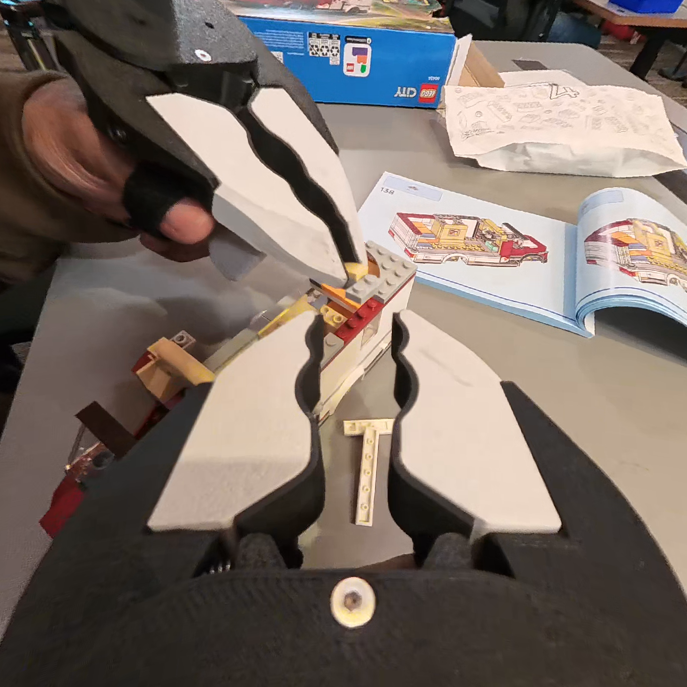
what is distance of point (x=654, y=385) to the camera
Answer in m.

0.238 m

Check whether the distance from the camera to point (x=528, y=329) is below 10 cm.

no

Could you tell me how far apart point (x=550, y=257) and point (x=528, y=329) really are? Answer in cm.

8.0 cm

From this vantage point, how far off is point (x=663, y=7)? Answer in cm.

167.8 cm

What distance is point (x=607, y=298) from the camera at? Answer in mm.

230 mm

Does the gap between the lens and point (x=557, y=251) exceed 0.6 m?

no

